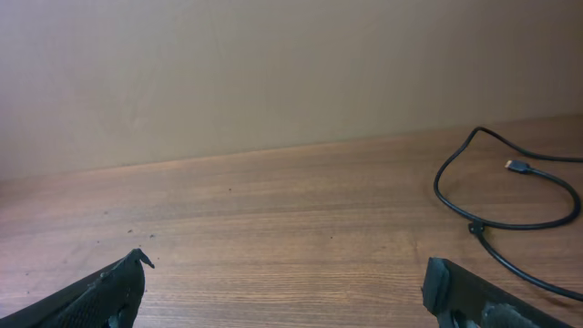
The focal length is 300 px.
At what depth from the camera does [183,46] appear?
1.871 ft

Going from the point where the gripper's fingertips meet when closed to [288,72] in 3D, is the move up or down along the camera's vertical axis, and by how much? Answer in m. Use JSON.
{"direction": "up", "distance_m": 0.210}

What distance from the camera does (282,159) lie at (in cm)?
59.0

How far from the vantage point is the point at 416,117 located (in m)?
0.579

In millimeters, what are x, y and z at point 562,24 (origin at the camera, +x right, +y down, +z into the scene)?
(443, -225, 475)

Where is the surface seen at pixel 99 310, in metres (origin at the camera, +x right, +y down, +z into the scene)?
(-0.047, 0.037, 0.073)

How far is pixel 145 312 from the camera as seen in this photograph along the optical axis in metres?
0.317

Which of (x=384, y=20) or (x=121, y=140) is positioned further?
(x=121, y=140)

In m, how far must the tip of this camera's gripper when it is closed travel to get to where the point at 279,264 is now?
0.263

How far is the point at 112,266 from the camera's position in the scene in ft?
0.264

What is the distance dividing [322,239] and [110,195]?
459 mm

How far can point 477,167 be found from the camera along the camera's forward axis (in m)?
0.443

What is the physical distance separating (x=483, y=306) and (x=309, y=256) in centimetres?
28.8

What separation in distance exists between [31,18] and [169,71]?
287mm

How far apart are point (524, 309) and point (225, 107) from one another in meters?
0.604

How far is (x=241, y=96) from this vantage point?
603 mm

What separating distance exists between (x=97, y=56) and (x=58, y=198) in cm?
31.0

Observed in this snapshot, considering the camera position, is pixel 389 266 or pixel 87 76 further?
pixel 87 76

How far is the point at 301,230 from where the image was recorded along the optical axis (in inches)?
15.38

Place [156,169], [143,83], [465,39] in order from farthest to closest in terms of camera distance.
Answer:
[156,169]
[143,83]
[465,39]

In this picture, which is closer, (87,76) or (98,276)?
(98,276)

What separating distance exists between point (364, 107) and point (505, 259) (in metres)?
0.361

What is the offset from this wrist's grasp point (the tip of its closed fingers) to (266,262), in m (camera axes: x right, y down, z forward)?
(-0.026, 0.083, 0.255)

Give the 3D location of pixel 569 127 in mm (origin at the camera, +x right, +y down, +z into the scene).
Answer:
(475, -61, 494)

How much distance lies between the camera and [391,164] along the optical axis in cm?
49.5

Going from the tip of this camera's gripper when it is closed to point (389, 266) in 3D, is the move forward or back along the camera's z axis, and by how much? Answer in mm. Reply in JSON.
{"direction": "forward", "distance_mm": 218}

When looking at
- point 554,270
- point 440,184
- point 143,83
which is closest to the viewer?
point 554,270
